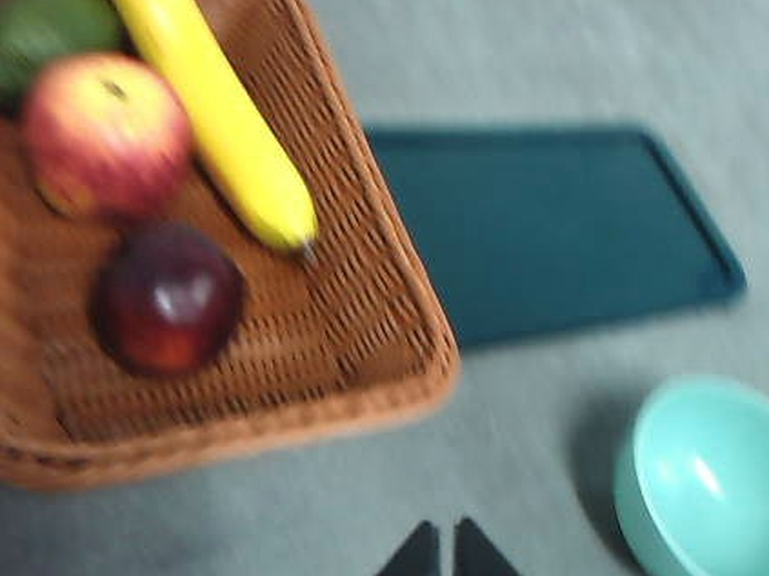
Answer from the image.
width of the dark maroon plum seen at (168, 297) ... 5.6 centimeters
the dark maroon plum seen at (168, 297) depth (from camera) ... 32.7 centimeters
the yellow banana seen at (200, 79) vs the red-orange peach-like fruit seen at (109, 129) nearer camera ... The red-orange peach-like fruit
